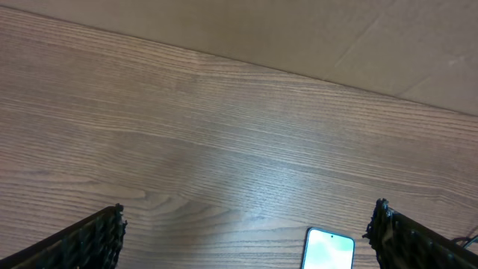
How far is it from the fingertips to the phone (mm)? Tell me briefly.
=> 340 millimeters, roughly.
